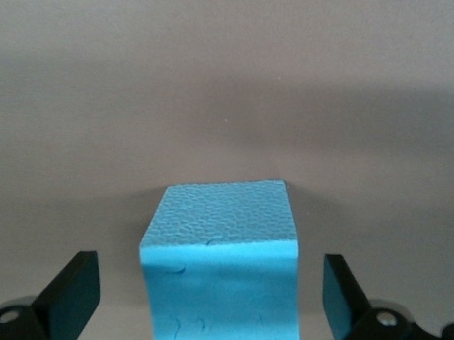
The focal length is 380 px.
the blue block @ (x=220, y=242) sideways distance from gripper = 0.4 cm right
